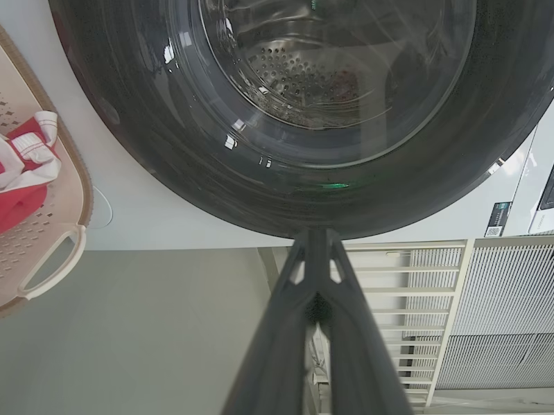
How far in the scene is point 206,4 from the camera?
342 millimetres

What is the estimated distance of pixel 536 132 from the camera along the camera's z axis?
0.334 metres

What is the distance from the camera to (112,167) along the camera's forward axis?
45.1cm

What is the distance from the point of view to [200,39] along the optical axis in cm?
36.3

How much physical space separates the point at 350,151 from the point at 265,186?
0.387ft

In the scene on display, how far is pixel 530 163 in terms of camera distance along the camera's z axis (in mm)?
351

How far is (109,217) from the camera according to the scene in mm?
499

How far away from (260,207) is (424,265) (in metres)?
1.512

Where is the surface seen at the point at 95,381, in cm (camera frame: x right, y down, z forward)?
(-35.7, 34.5, 69.8)

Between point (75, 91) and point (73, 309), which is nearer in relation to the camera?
point (75, 91)

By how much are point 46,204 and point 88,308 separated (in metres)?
0.297

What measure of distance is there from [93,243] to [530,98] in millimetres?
586

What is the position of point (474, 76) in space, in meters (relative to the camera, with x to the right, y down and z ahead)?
(0.199, -0.132, 0.316)

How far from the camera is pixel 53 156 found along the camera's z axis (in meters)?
0.364

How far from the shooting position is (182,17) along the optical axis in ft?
1.148

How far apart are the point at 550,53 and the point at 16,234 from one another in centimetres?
63.3

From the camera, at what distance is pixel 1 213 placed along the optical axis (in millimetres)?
323

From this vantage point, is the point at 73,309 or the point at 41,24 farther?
the point at 73,309

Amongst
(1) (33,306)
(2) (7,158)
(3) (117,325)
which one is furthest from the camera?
(3) (117,325)

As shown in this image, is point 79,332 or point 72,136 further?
point 79,332

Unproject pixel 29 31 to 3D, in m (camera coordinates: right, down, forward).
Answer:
(-0.265, -0.190, 0.382)

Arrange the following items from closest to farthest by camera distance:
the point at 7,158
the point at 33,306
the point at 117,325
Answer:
the point at 7,158
the point at 33,306
the point at 117,325

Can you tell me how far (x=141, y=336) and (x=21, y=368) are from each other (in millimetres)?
334
